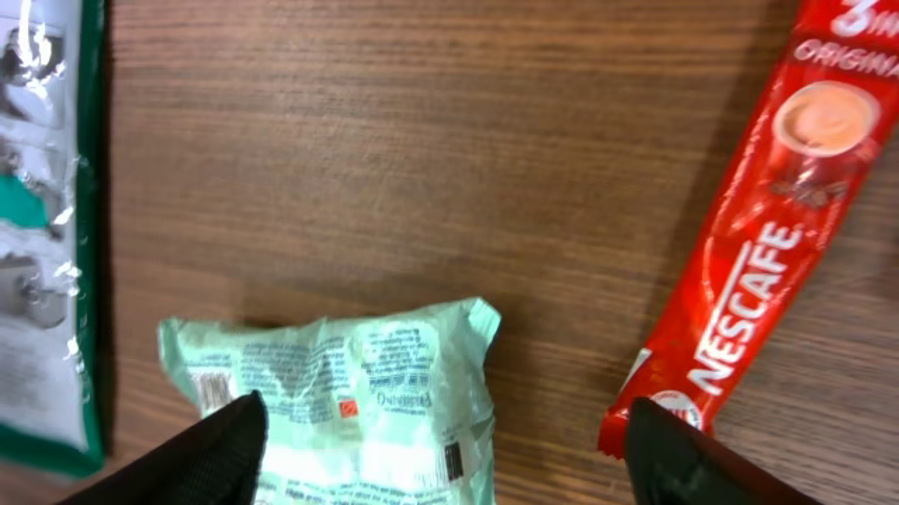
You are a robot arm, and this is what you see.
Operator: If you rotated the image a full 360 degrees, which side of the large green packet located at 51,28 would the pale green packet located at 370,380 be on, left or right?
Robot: right
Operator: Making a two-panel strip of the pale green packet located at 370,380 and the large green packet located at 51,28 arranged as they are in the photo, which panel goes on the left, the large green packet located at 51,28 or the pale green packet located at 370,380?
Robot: the large green packet
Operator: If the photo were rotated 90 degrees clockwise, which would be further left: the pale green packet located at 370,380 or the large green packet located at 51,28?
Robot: the pale green packet
